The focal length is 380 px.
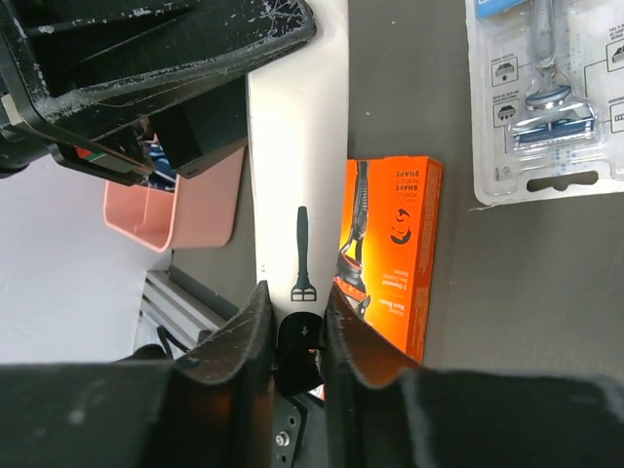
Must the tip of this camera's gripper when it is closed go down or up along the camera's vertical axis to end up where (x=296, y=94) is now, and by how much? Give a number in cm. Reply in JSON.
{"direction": "up", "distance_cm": 6.4}

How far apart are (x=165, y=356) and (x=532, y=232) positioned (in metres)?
0.339

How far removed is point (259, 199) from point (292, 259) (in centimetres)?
2.1

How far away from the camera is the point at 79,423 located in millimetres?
31

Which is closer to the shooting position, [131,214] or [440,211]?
[440,211]

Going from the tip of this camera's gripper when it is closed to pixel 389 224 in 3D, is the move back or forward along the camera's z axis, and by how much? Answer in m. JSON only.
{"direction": "forward", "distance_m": 0.133}

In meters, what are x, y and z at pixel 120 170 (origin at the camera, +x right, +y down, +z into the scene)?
(-0.079, -0.028, 0.156)

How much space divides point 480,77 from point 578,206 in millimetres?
108

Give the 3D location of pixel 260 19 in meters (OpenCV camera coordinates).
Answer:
(-0.016, -0.066, 0.116)

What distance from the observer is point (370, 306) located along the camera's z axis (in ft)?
0.954

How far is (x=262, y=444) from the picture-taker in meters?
0.085

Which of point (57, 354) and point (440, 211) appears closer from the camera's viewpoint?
point (440, 211)

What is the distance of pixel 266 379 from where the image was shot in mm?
89

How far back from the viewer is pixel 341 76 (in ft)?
0.388

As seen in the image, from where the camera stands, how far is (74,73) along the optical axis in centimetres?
11.2

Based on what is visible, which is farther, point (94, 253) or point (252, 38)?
point (94, 253)

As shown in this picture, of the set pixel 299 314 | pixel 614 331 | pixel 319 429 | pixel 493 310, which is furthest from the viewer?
pixel 319 429

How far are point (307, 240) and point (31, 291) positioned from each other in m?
0.586

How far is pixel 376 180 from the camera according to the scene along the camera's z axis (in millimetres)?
291

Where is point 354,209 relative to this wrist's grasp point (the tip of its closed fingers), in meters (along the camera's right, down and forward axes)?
(0.038, -0.043, 0.157)

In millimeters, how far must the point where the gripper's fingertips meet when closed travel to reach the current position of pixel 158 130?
104

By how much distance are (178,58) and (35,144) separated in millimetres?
76

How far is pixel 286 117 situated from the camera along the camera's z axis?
0.115 meters

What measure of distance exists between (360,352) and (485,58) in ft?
0.831

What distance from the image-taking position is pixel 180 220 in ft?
1.318

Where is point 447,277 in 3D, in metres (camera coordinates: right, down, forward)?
(0.096, 0.029, 0.272)

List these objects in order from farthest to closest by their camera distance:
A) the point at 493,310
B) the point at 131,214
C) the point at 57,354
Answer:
the point at 57,354, the point at 131,214, the point at 493,310
